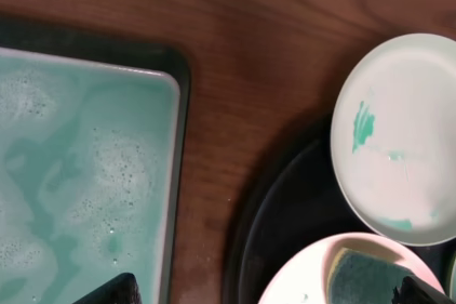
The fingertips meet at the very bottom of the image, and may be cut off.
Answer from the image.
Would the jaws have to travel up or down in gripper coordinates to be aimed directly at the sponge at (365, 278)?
down
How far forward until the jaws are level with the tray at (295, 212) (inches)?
7.2 in
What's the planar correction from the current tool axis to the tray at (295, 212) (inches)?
right by 0.9 in / down by 3.7 in
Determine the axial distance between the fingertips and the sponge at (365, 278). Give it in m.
0.134 m
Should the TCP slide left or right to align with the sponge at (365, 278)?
right
